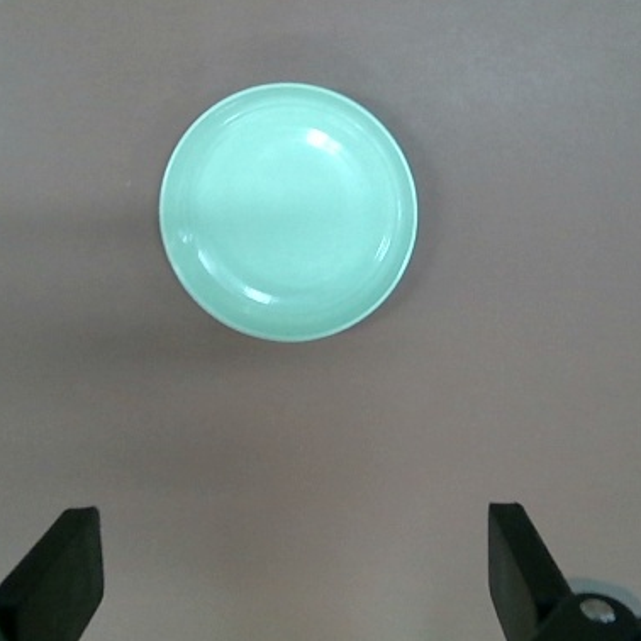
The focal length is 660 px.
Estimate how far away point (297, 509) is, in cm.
58.0
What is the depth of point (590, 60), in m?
0.493
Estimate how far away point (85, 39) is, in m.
0.501
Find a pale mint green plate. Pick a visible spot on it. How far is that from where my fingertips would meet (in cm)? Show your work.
Where the fingertips would meet: at (294, 516), depth ≈ 16.4 cm
Pale mint green plate: at (287, 190), depth ≈ 51.6 cm
Ahead = object depth − fingertip depth = 51.6 − 16.4 = 35.2 cm
Right of the fingertips ≈ -2.9 cm
Down from the fingertips ≈ -12.8 cm
Distance = √(ahead² + right² + down²) = √(35.2² + (-2.9)² + (-12.8)²) = 37.6 cm
